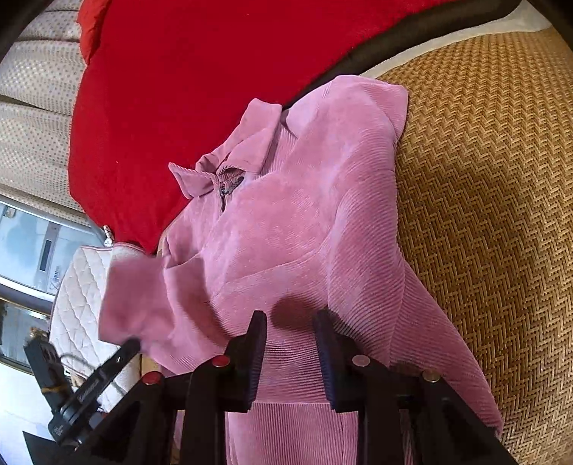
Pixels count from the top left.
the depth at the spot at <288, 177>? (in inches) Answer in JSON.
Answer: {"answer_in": 7.4}
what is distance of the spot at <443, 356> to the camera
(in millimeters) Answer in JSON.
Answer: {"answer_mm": 81}
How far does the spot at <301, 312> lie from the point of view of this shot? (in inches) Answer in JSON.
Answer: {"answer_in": 5.2}
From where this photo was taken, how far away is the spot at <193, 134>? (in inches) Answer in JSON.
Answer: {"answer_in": 13.5}
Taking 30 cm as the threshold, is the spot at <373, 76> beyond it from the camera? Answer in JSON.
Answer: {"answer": false}
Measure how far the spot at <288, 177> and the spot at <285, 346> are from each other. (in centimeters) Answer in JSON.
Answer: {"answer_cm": 12.8}
